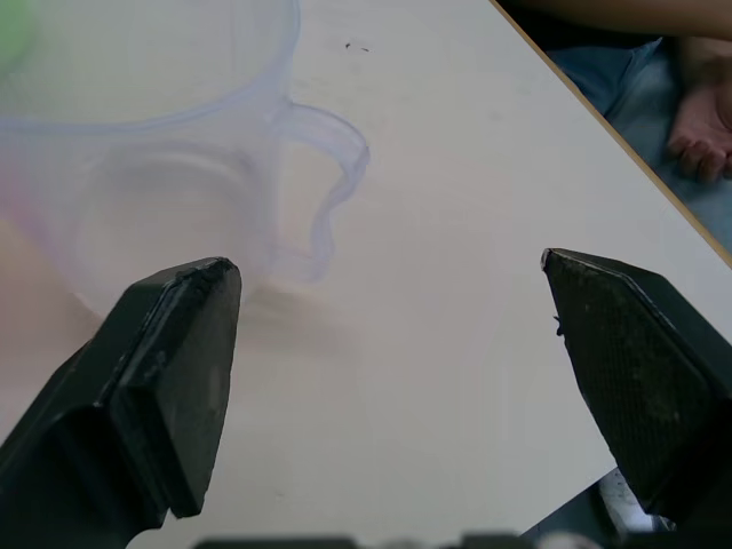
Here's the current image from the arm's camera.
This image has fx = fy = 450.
The camera sees the surface at x=605, y=357 at a depth of 7.6cm.
The depth of the surface at x=658, y=411 is 6.4cm.
The distance from the camera to the surface at x=389, y=371 is 16.9cm.
Comparing how far the surface at x=150, y=446 and the surface at x=629, y=185 are from the camera, the nearer is the surface at x=150, y=446.
